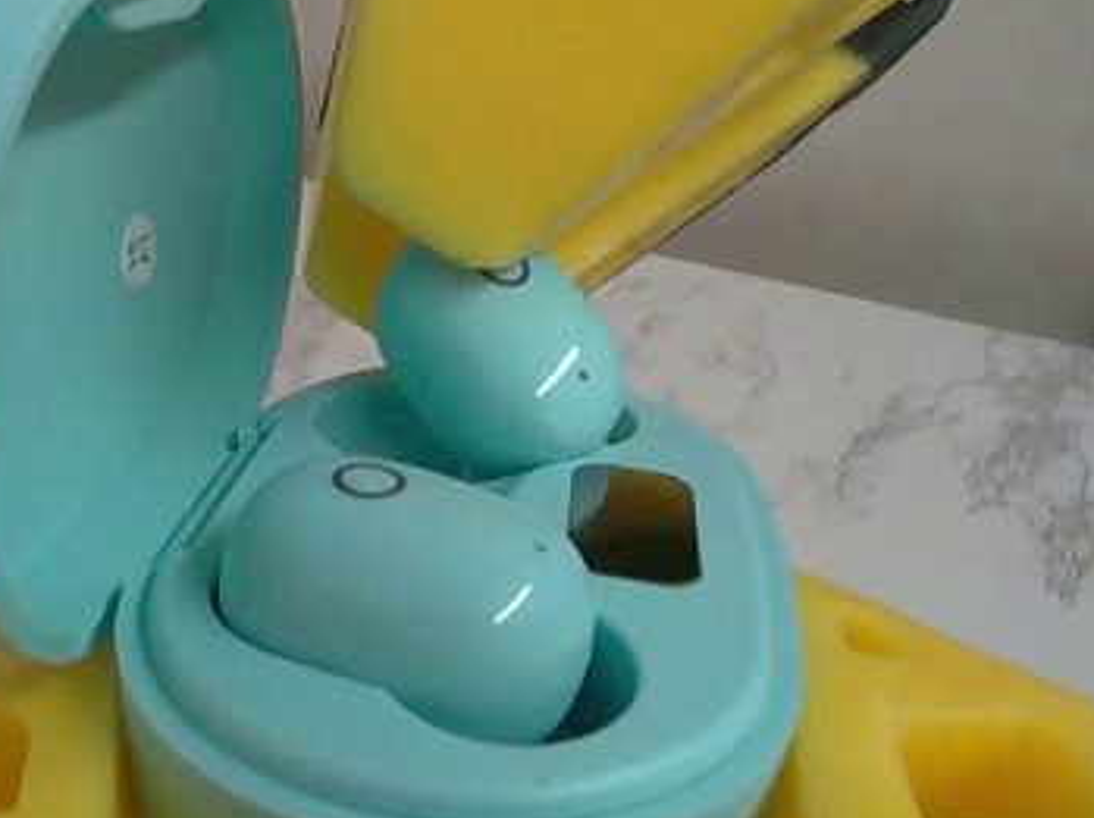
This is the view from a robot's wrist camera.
| width of the earbud at (405, 581) | 1.2 cm |
| the mint-teal rounded plastic charging case observed depth | 7.5 cm |
| length of the earbud at (405, 581) | 2.0 cm |
